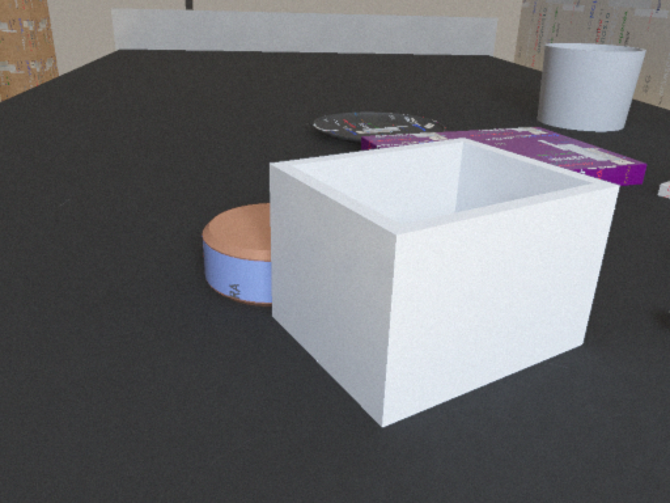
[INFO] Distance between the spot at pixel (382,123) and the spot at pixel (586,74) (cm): 27.1
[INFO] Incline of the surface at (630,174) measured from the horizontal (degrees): 90
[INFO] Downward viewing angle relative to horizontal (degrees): 24
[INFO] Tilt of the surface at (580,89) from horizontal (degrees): 87
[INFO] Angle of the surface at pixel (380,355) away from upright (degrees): 0
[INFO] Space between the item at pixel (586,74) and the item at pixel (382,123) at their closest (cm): 17.7
